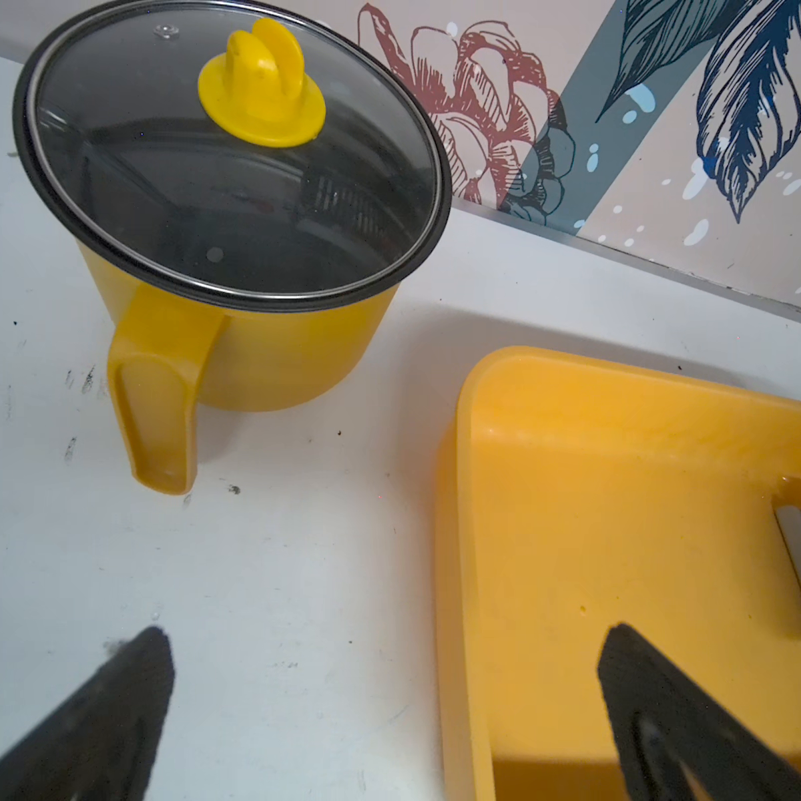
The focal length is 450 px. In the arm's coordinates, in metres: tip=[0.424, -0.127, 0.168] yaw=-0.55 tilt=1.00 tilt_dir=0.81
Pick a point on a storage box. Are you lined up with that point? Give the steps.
Storage box: at (614, 486)
Where the gripper would land if lowered straight down: (289, 649)
Error right in the picture ≈ 0.212 m
Error up in the picture ≈ 0.094 m
Picture right, in the arm's axes = (cos(yaw), sin(yaw)) = (cos(-0.55), sin(-0.55)) = (0.853, -0.523)
Picture up, in the arm's axes = (-sin(yaw), cos(yaw)) = (0.523, 0.853)
Move = error right × picture right + error up × picture up = 0.212 × (0.853, -0.523) + 0.094 × (0.523, 0.853) = (0.230, -0.031) m
Target = tip + move = (0.424, -0.127) + (0.230, -0.031) = (0.654, -0.158) m
Distance to move = √(0.230² + (-0.031)²) = 0.232 m
Lined up (within 0.02 m)? 0.232 ≥ 0.02, so no
